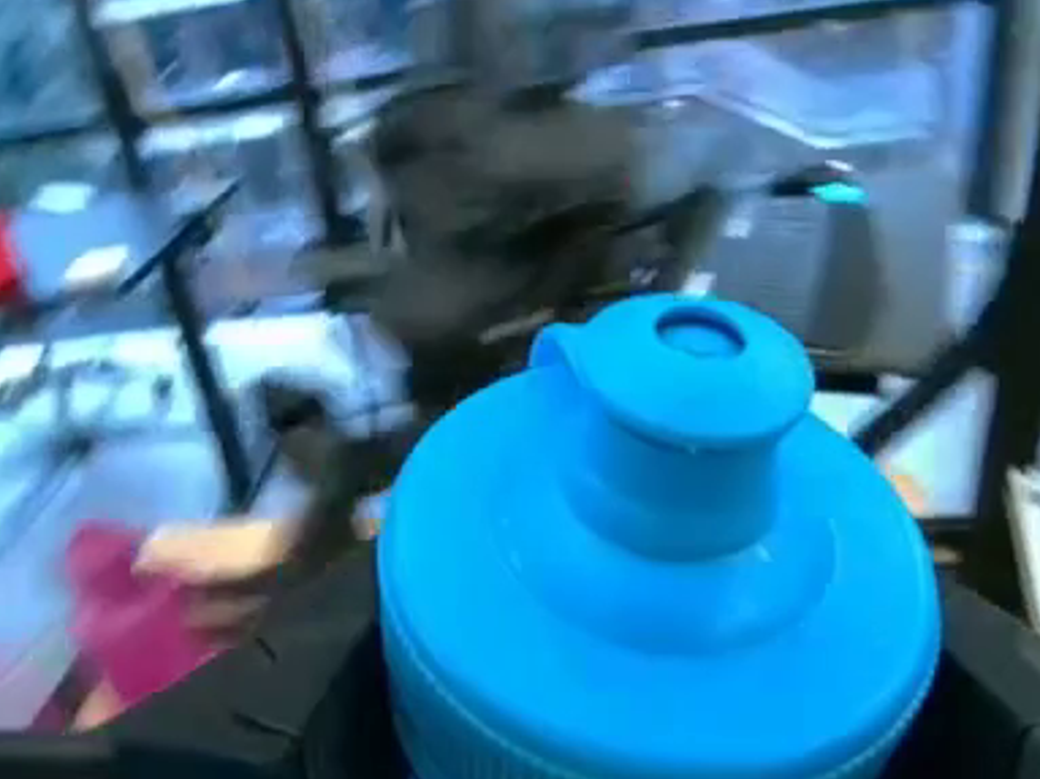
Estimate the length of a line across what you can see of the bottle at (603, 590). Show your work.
True size: about 5.1 cm
Edges: (381, 590), (938, 590)
Size in pixels = 938 - 381 = 557 px
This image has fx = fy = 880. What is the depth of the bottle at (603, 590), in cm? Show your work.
Depth = focal length * true size / size in pixels = 880 * 5.1 / 557 = 8.1 cm
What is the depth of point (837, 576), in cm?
8.1
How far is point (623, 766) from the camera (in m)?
0.070
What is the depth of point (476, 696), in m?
0.072
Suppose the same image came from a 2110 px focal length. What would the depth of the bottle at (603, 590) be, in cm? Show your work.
Depth = focal length * true size / size in pixels = 2110 * 5.1 / 557 = 19.3 cm
